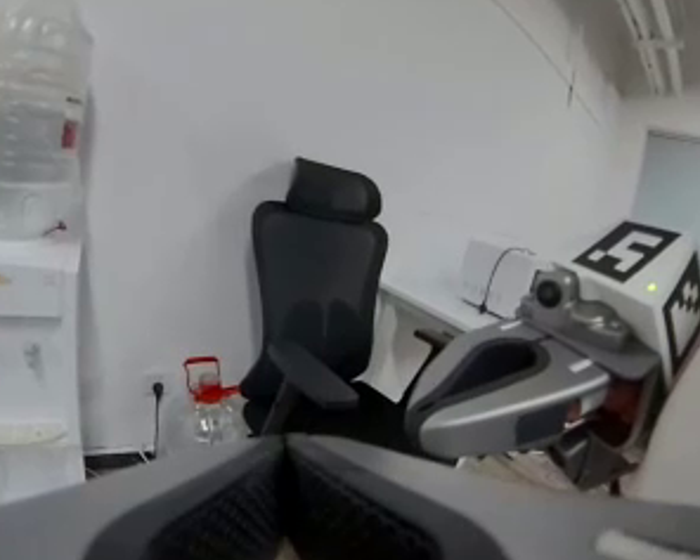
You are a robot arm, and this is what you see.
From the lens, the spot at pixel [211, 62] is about 75.7 cm away.
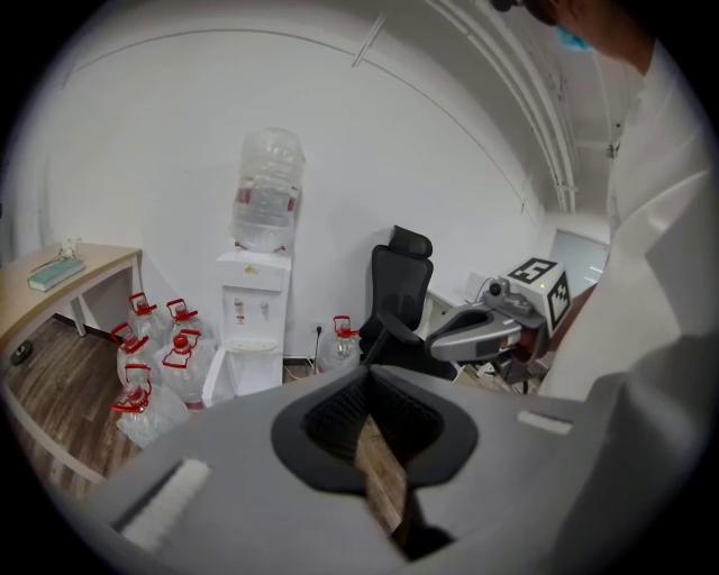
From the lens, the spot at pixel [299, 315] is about 96.5 cm away.
